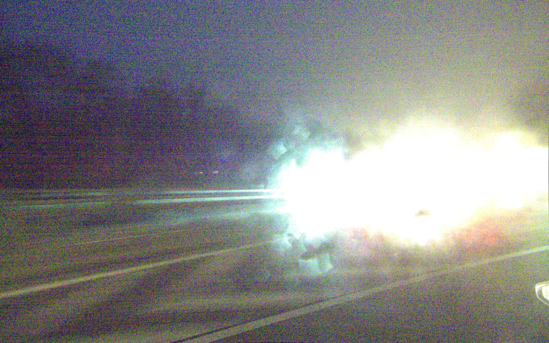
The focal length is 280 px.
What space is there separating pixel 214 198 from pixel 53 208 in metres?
7.33

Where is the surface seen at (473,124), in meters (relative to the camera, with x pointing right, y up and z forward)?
(7.03, 1.68, 10.07)

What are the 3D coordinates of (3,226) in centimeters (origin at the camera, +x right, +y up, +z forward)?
(-978, -183, 1008)

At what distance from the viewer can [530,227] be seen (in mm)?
7800

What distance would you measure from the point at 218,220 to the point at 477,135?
35.7 feet

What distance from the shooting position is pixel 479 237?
6652mm

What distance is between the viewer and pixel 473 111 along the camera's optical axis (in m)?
10.1

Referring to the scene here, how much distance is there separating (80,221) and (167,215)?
11.8 ft

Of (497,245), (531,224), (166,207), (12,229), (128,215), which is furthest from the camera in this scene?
(166,207)

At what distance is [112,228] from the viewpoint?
31.7 ft

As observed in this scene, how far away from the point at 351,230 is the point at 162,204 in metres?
9.76

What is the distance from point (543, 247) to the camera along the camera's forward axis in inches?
234

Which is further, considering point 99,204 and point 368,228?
point 99,204

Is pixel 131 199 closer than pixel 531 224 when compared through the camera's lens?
No

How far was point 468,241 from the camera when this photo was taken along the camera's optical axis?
21.1 feet

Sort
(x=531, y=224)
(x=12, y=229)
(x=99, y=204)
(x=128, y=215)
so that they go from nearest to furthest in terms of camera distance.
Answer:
(x=531, y=224) → (x=12, y=229) → (x=99, y=204) → (x=128, y=215)

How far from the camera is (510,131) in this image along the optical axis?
35.5 feet

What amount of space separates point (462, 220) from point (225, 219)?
8.73 metres

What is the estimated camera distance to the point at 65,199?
37.3ft

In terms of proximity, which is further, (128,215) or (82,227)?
(128,215)

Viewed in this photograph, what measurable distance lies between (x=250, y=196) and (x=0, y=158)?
27.8m

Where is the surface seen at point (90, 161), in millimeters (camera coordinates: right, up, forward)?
(-21057, 1349, 31922)

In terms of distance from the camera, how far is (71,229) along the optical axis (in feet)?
32.2
